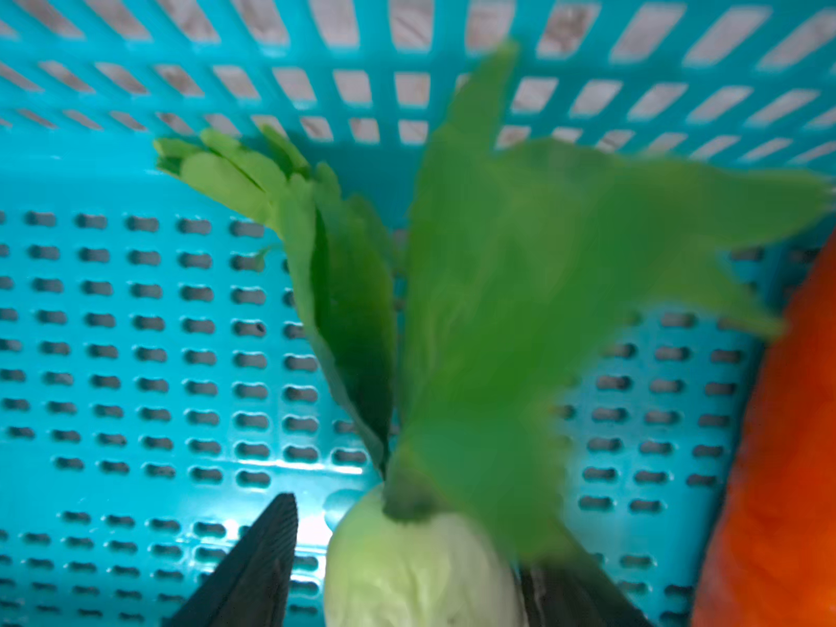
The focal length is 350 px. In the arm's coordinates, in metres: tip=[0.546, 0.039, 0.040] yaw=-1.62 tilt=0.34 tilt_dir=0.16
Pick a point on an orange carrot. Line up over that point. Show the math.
Orange carrot: at (825, 407)
Spot straight below the gripper: (403, 510)
Error right in the picture: about 0.101 m
Error up in the picture: about 0.030 m
Picture right, in the arm's axes = (cos(yaw), sin(yaw)) = (cos(-1.62), sin(-1.62)) = (-0.049, -0.999)
Picture up, in the arm's axes = (-sin(yaw), cos(yaw)) = (0.999, -0.049)
Move = error right * picture right + error up * picture up = 0.101 * (-0.049, -0.999) + 0.030 * (0.999, -0.049) = (0.025, -0.102) m
Goal = tip + move = (0.546, 0.039) + (0.025, -0.102) = (0.571, -0.063) m
Length of the move = sqrt(0.025^2 + (-0.102)^2) = 0.105 m
Lined up before moving (within 0.02 m)? 0.105 >= 0.02, so no
